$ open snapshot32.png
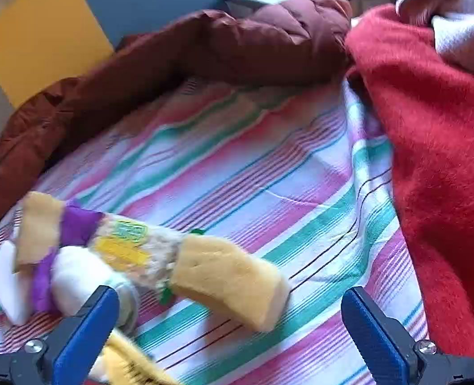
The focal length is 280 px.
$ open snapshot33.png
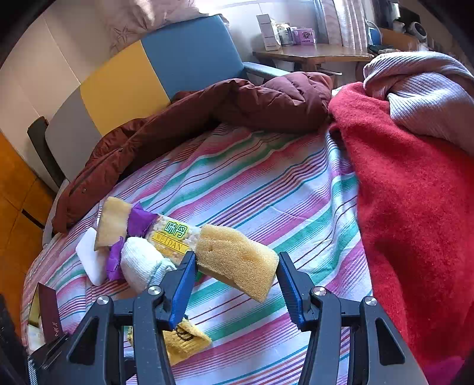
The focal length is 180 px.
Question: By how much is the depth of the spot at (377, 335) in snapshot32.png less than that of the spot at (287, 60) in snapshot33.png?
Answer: 52.2 centimeters.

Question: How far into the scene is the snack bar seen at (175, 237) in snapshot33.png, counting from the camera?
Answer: About 20.0 centimeters.

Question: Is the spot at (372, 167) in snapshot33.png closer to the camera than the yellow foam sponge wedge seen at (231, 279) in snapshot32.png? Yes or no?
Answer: No.

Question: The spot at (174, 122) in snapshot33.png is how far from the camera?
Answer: About 28.9 centimeters.

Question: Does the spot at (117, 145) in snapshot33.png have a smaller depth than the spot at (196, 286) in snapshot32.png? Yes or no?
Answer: No.

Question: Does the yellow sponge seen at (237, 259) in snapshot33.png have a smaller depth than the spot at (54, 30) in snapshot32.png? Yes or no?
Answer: Yes.

